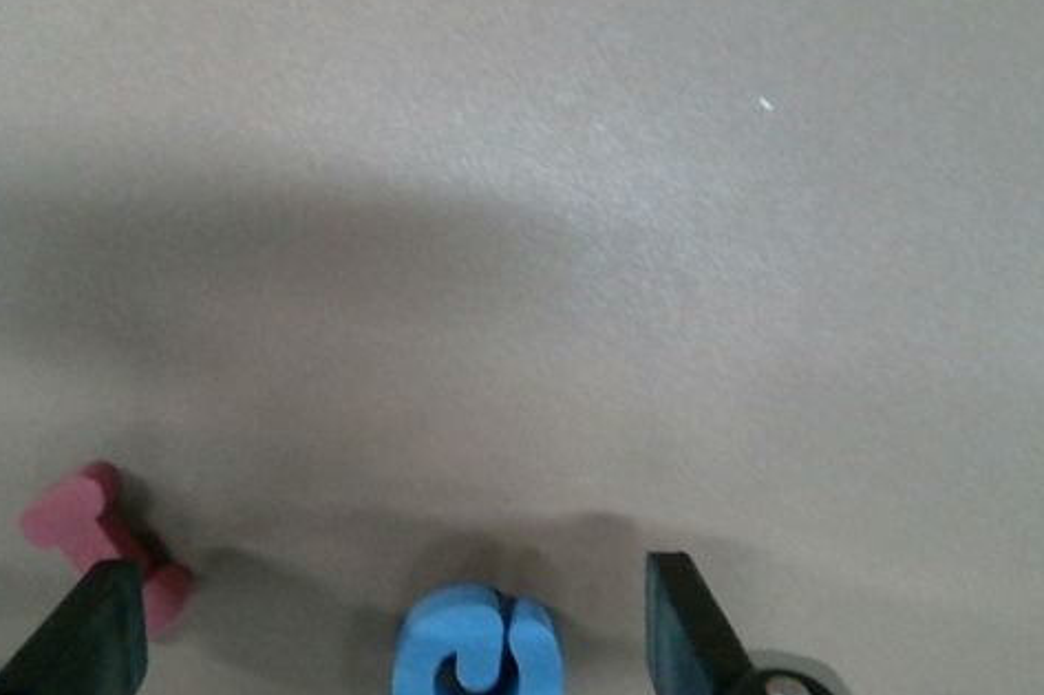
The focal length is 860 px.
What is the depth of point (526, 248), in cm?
15.5
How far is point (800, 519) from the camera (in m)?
0.160
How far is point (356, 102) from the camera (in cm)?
15.3
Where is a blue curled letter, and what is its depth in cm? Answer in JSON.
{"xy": [480, 671], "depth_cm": 15.2}
